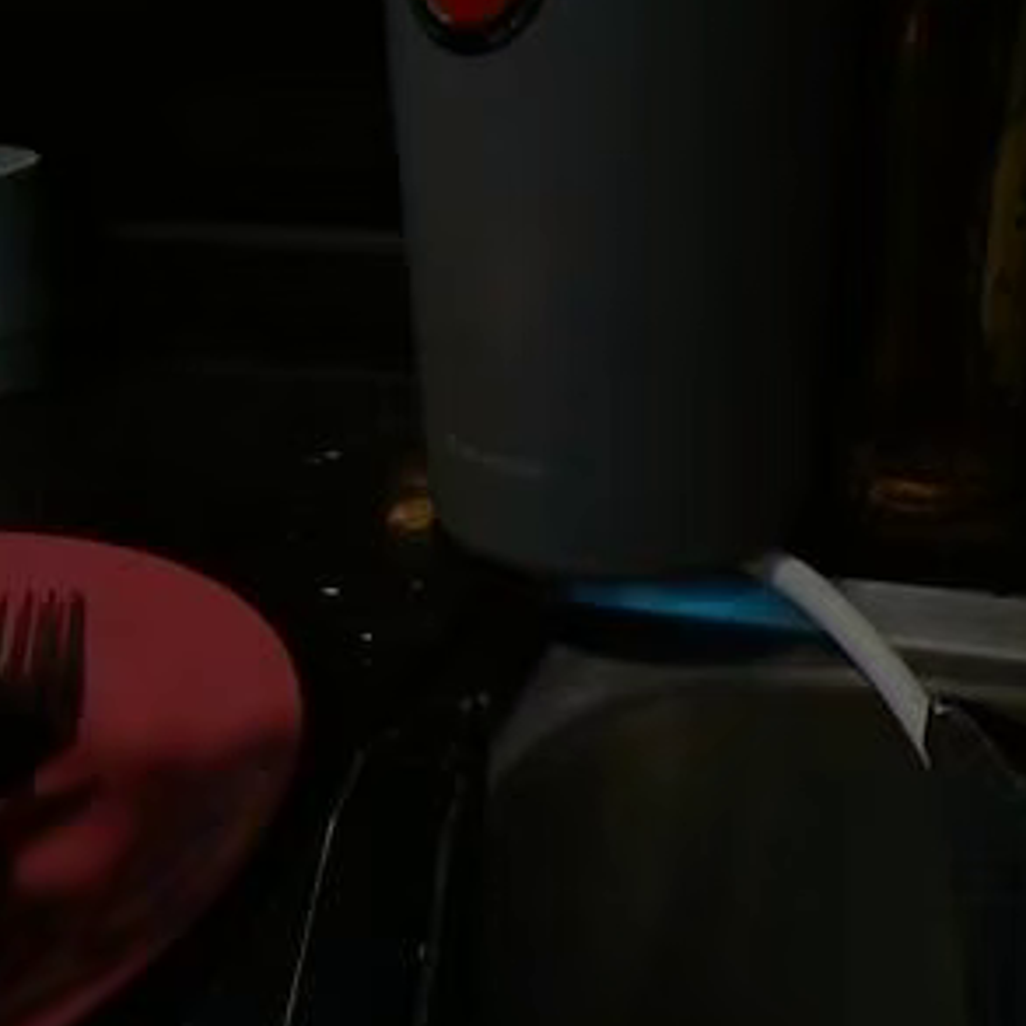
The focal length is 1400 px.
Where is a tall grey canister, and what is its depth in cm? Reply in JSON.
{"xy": [597, 124], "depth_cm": 31.9}
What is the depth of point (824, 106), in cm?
33.6
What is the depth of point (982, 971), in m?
0.094
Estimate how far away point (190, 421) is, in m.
0.481
